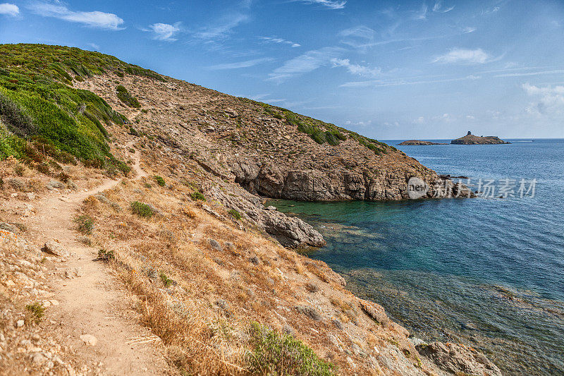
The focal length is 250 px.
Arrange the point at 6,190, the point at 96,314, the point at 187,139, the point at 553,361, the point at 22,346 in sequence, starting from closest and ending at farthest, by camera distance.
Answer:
the point at 22,346, the point at 96,314, the point at 6,190, the point at 553,361, the point at 187,139

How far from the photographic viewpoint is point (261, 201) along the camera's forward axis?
4484 cm

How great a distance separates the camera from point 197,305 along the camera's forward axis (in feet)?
27.0

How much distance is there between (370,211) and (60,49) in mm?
72292

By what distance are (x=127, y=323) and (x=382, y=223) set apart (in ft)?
117

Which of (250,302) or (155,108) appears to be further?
(155,108)

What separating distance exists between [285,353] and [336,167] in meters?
49.4

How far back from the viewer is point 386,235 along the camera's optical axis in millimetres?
32000

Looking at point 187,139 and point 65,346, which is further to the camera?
point 187,139

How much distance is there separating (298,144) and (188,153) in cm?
2752

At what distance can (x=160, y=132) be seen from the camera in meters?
38.4

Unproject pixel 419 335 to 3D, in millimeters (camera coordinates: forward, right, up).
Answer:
(15531, 8401, -9028)

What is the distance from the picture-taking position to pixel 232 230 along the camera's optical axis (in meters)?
19.6

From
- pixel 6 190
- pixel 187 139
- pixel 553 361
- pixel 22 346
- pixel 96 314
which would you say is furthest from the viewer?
pixel 187 139

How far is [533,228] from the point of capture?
108 feet

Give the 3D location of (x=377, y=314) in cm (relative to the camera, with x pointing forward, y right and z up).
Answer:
(1558, 587, -776)

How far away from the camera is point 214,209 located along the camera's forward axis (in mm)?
23078

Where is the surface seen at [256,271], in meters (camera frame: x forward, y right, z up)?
(14.30, -1.45, -4.73)

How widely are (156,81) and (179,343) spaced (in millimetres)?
74117

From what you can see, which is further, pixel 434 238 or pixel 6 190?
pixel 434 238

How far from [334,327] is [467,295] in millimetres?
13997

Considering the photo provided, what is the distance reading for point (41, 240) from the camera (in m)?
8.09

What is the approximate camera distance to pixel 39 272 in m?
6.58
